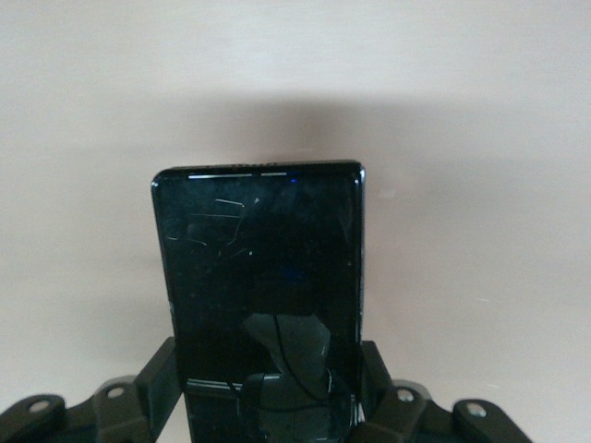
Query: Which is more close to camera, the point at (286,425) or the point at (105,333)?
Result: The point at (286,425) is the nearer one.
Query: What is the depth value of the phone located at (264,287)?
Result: Estimated at 12.4 centimetres.
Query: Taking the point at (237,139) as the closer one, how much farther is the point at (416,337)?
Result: Something like 4.3 centimetres.
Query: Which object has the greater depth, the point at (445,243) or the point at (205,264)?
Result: Looks like the point at (445,243).
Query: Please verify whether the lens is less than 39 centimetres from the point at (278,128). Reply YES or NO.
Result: YES
